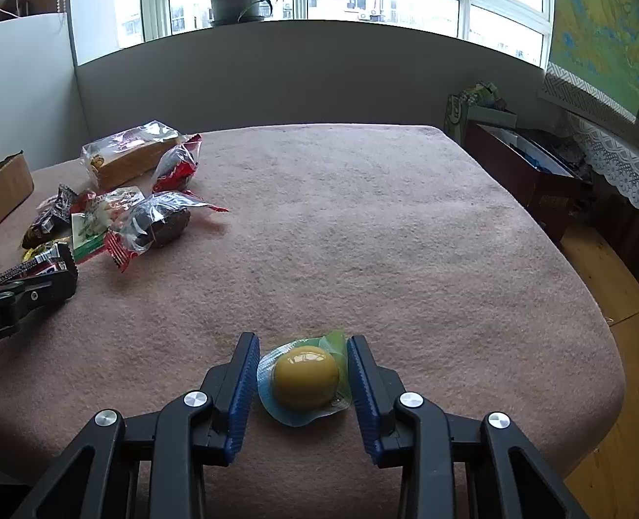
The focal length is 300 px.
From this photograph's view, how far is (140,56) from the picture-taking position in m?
0.579

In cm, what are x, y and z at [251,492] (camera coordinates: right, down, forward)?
(-2.3, 8.5, 8.4)

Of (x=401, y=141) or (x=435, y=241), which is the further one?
(x=401, y=141)

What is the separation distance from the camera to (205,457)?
62mm

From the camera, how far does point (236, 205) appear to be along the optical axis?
0.752 ft

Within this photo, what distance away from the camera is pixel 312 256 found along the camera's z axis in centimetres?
18.0

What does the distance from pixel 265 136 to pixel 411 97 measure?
61.9 cm

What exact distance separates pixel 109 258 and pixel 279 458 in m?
0.174

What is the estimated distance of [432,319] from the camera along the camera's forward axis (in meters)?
0.146

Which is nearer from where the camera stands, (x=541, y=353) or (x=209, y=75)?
(x=541, y=353)

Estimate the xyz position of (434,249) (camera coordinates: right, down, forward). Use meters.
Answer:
(0.075, -0.007, 0.188)

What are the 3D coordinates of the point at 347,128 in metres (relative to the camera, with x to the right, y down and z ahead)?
(0.040, -0.175, 0.377)

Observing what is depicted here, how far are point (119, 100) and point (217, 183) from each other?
2.401 ft

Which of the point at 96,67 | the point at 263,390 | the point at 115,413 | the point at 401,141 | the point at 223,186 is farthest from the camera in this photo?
the point at 96,67

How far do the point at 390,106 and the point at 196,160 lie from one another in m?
0.708

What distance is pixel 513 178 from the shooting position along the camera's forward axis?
0.565 meters

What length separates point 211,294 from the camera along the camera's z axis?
0.155 m

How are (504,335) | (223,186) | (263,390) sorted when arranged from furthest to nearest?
(223,186), (504,335), (263,390)

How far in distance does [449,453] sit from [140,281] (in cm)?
17.8

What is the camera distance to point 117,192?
0.748 feet

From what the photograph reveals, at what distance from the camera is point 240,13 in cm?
57.3

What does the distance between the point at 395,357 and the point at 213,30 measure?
83.9cm

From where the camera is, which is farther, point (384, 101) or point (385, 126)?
point (384, 101)
